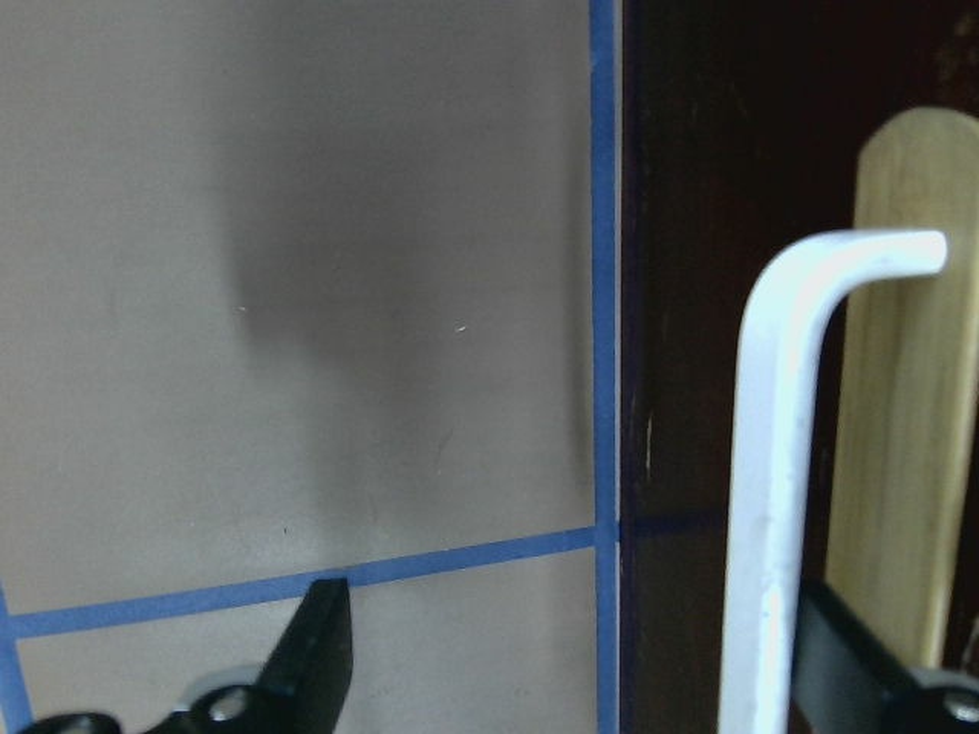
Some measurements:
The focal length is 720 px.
Q1. Is the gripper to the left of the white handle @ (767, 505) in the image? Yes or no?
A1. Yes

Q2. State the gripper-frame displacement from the fingertips to the drawer @ (689, 228). (Unit: millimeters) Answer in a sentence.
A2. For the jaws to reach the drawer @ (689, 228), they need to travel 50 mm right, 66 mm up and 103 mm forward.

Q3. Range to the white handle @ (767, 505), in millimeters? Answer in a sentence.
A3. Looking through the camera, the white handle @ (767, 505) is about 130 mm away.

